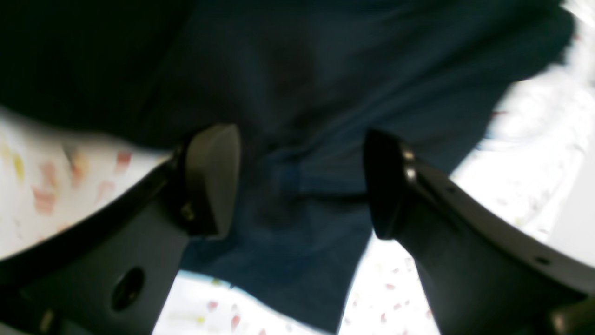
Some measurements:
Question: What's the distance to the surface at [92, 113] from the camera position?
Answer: Roughly 6.1in

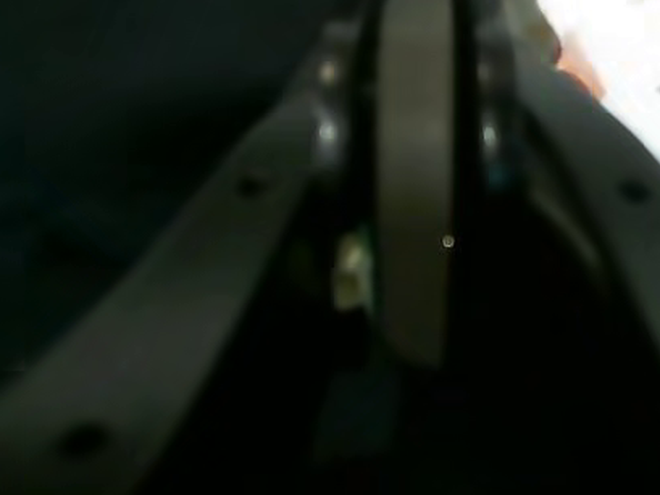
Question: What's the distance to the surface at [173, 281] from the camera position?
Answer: Roughly 3.0in

